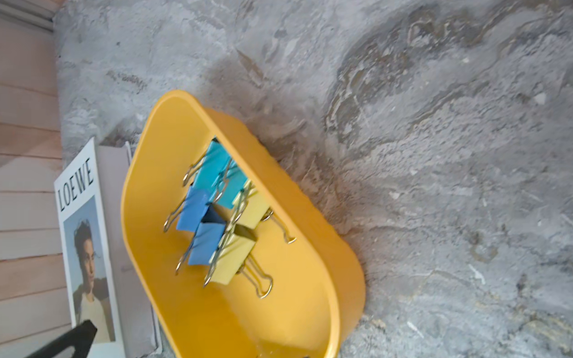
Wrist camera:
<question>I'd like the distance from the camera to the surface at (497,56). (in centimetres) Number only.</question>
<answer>17.0</answer>
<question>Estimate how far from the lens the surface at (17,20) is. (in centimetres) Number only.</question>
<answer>68.8</answer>
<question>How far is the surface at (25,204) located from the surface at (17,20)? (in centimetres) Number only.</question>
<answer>34.6</answer>
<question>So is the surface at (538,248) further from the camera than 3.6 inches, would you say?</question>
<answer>yes</answer>
